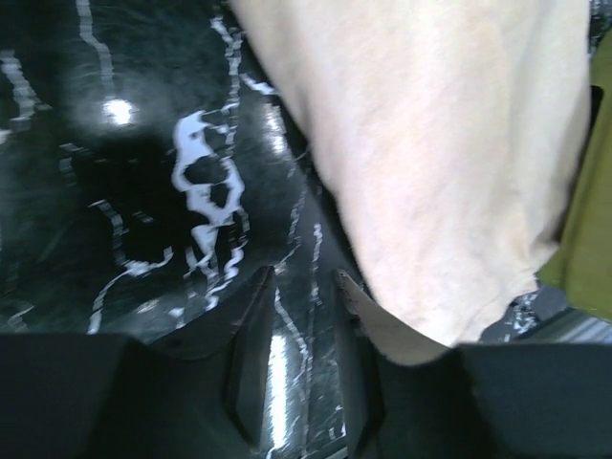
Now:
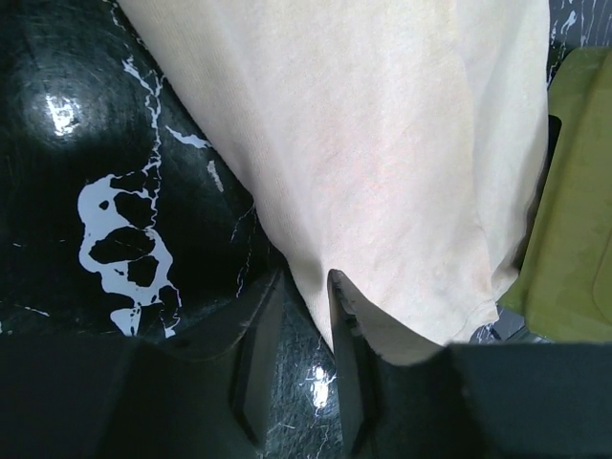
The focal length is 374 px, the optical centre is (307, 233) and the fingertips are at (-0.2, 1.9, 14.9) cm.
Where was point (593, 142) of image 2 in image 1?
out of view
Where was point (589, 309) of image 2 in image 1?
out of view
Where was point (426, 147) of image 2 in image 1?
[463, 108]
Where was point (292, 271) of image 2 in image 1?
[339, 212]
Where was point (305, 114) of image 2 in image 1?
[353, 69]
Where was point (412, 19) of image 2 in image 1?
out of view
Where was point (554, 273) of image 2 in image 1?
[594, 242]
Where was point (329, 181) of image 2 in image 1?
[373, 131]
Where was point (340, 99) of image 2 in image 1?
[384, 58]
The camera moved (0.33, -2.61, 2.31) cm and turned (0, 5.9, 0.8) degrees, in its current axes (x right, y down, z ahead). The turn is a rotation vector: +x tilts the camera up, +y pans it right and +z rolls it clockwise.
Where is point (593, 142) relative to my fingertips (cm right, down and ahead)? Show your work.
Match in image 1: out of view, so can't triangulate
Estimated depth ≈ 24.0 cm
Right of the camera ≈ 18.6 cm
Down from the camera ≈ -5.9 cm
Offset = (right, down, depth) - fingertips = (18.6, -5.9, 24.0) - (-0.2, 1.9, 14.9) = (18.8, -7.8, 9.1) cm
Between the fingers? no
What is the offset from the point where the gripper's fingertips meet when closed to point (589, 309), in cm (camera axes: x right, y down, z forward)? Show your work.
Match in image 1: out of view, so can't triangulate
Estimated depth ≈ 26.1 cm
Right of the camera ≈ 20.0 cm
Down from the camera ≈ 5.4 cm
Offset = (right, down, depth) - fingertips = (20.0, 5.4, 26.1) - (-0.2, 1.9, 14.9) = (20.2, 3.5, 11.2) cm
Between the fingers? no
